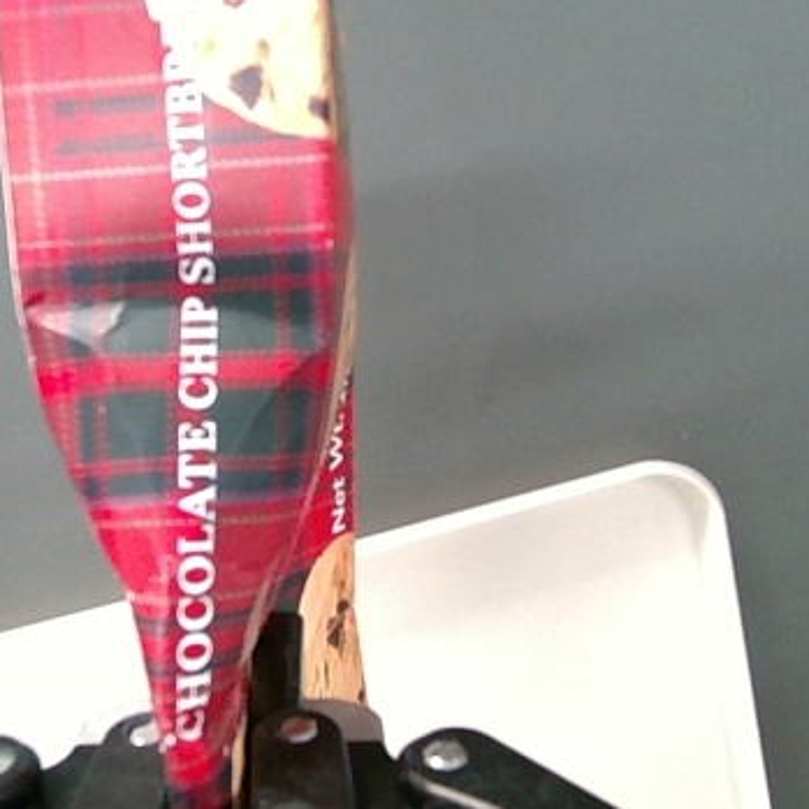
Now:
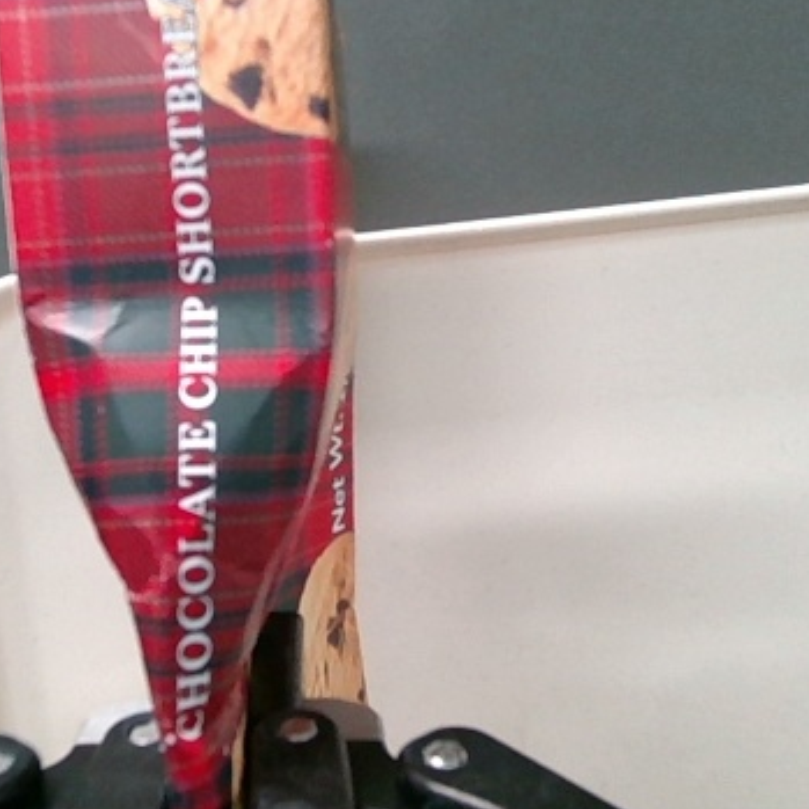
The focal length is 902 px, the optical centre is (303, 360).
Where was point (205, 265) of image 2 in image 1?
moved
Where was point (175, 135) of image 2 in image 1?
moved
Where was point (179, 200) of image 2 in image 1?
moved
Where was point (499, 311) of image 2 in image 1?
hidden
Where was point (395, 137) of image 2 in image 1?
hidden
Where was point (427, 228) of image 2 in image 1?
hidden
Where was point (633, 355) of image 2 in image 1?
hidden
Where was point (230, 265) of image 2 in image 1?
moved
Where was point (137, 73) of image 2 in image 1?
moved
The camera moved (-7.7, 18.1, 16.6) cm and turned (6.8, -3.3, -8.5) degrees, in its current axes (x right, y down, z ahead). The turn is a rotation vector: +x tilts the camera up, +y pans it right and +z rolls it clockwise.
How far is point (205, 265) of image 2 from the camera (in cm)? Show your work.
In image 1: it moved, so can't triangulate
Estimated depth: about 10.7 cm
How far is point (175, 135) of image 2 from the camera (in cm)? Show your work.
In image 1: it moved, so can't triangulate
Estimated depth: about 10.6 cm
